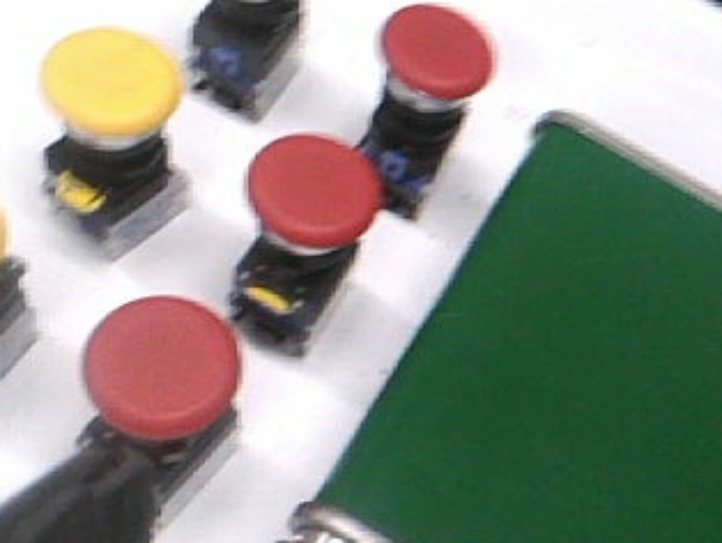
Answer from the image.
Which of the spot at pixel 281,442 and the spot at pixel 516,502 is at the greater distance from the camera?
the spot at pixel 281,442
From the camera, how far is the spot at pixel 123,509? No need to be exact.
roughly 10 centimeters
which is nearer, the spot at pixel 598,19 or the spot at pixel 5,143
the spot at pixel 5,143
What's the distance between the spot at pixel 123,509 and the spot at pixel 690,26? No need to be exact.
roughly 43 centimeters
Please compute the straight-line distance between the spot at pixel 63,277 and the spot at pixel 281,442. No need to be exact.
roughly 9 centimeters
distance camera the spot at pixel 63,277
No need to be exact.
roughly 38 centimeters
Quick one: depth of the spot at pixel 690,26? No need to be exact.
roughly 48 centimeters
